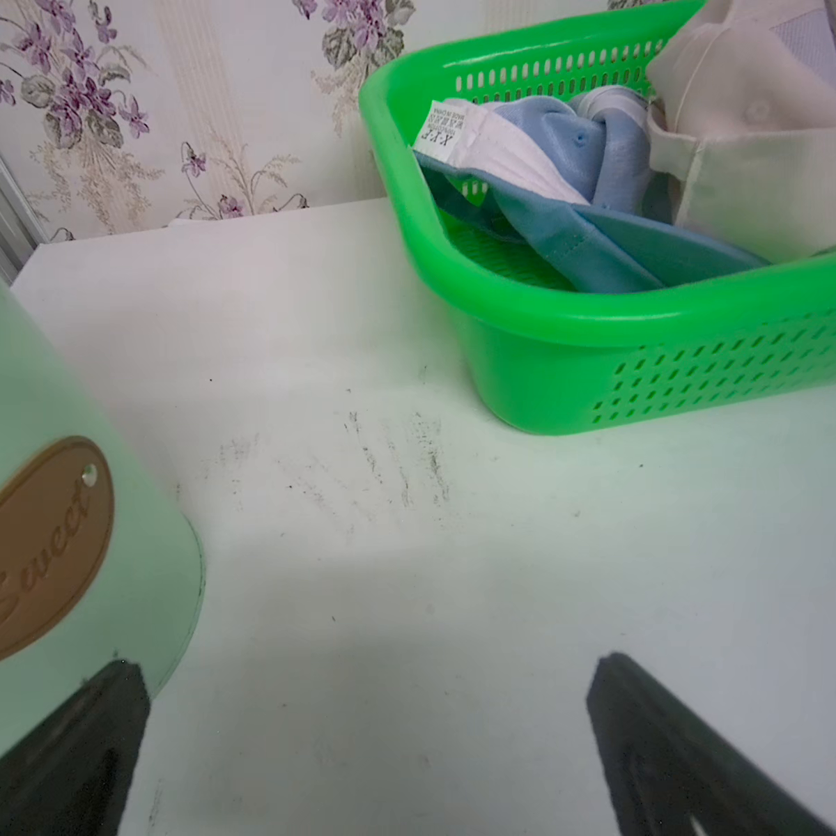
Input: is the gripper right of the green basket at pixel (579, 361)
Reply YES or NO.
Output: NO
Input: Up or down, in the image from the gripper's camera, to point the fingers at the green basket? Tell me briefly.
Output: In the picture, up.
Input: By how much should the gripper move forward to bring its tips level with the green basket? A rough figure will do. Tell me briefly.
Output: Approx. 0.09 metres.
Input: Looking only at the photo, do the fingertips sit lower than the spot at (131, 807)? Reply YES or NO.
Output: NO.
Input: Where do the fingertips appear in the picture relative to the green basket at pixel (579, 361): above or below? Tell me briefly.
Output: In the picture, the fingertips are below the green basket at pixel (579, 361).
